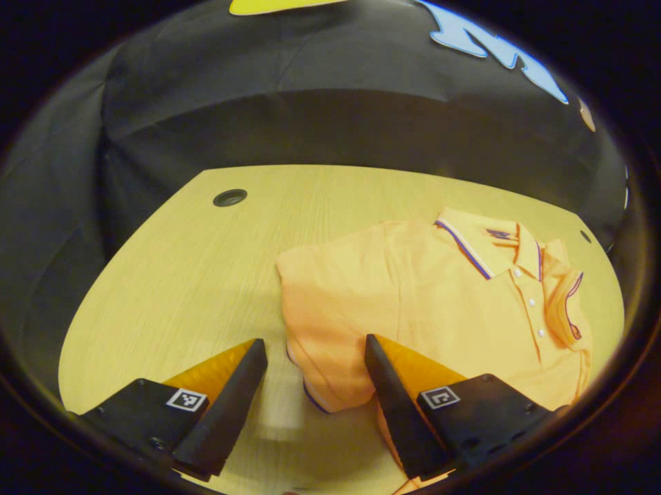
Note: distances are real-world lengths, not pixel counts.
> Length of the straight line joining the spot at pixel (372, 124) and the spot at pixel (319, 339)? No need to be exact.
About 42 cm apart.
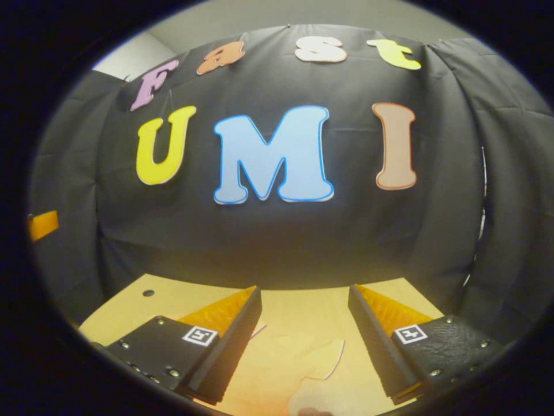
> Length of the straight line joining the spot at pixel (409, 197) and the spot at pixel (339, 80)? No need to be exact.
About 50 cm apart.
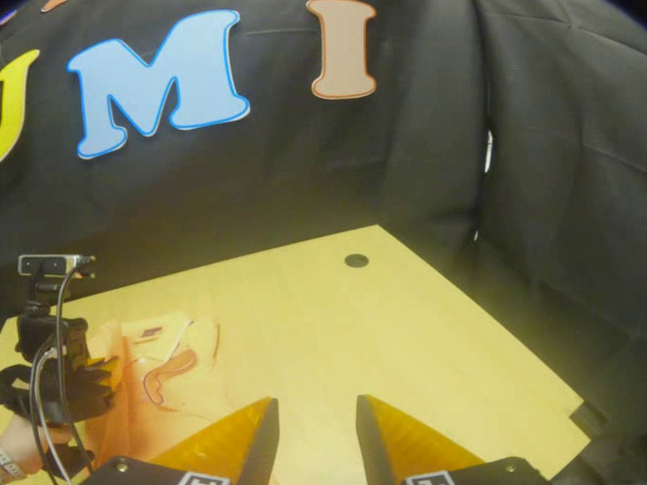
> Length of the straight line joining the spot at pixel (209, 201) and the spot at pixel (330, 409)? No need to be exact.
About 52 cm apart.
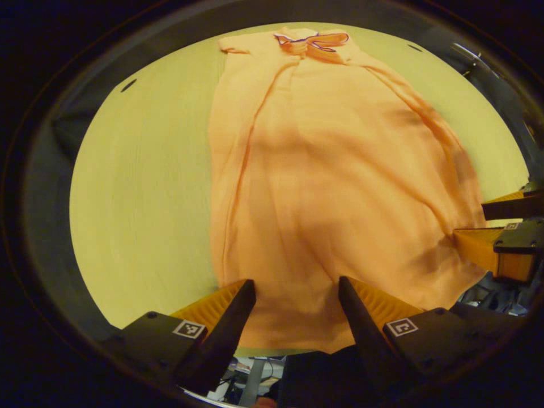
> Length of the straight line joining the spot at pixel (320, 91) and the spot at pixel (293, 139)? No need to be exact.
About 8 cm apart.
